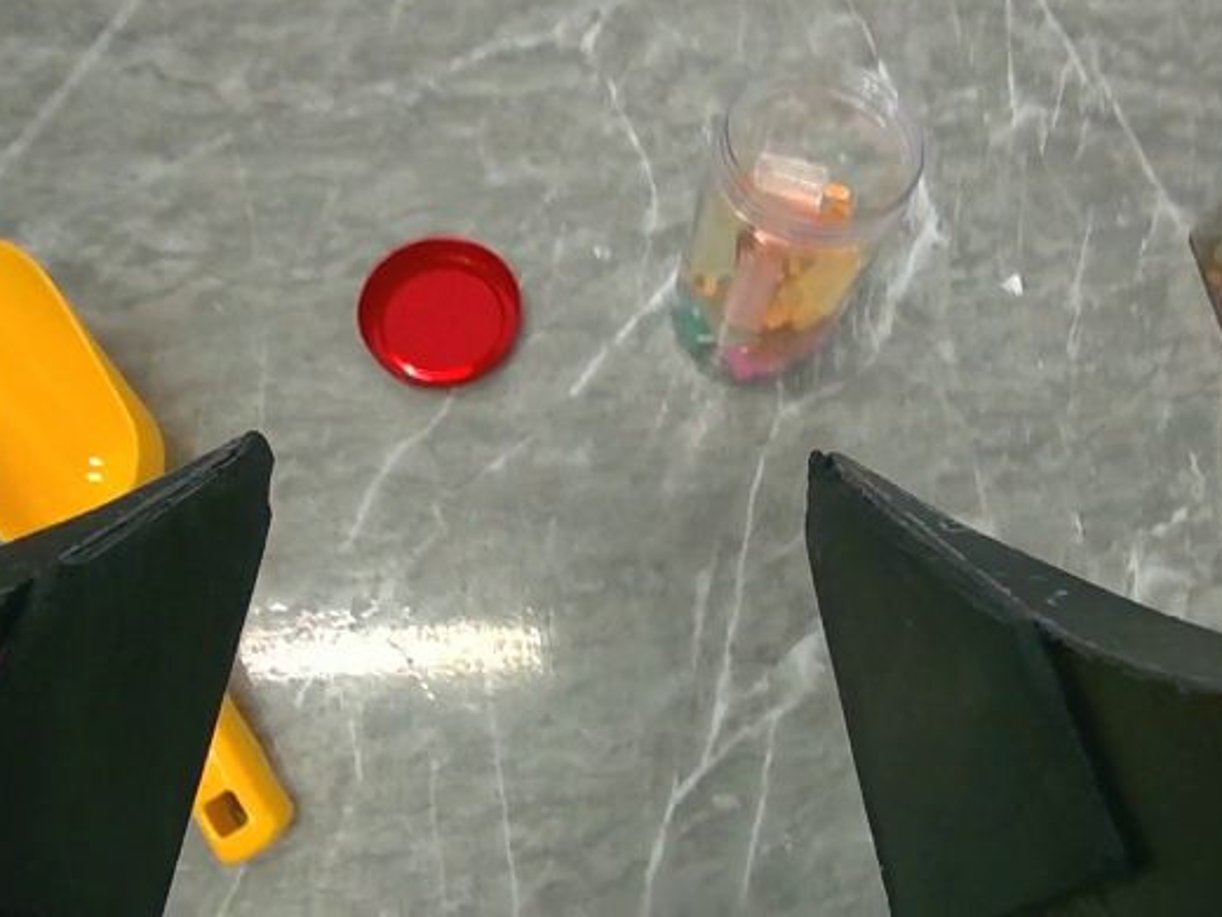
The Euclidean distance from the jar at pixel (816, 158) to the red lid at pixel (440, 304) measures 0.162 m.
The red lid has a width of 0.065 m.
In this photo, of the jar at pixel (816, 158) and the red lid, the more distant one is the red lid.
